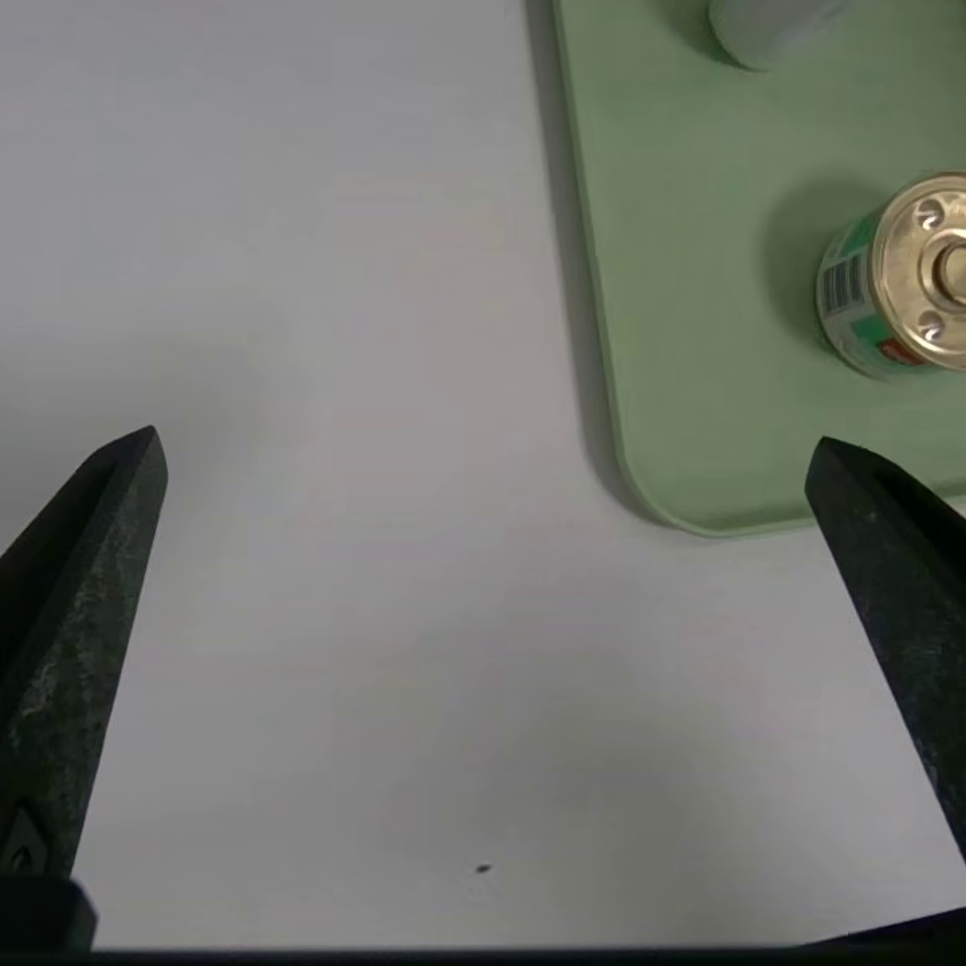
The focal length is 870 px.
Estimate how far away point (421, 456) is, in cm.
28.4
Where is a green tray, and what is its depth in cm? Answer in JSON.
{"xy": [737, 158], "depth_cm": 30.6}
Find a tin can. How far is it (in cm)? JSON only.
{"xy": [939, 266], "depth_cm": 27.6}
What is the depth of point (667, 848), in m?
0.288
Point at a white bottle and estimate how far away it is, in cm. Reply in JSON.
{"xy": [756, 38], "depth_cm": 29.1}
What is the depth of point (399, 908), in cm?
27.4
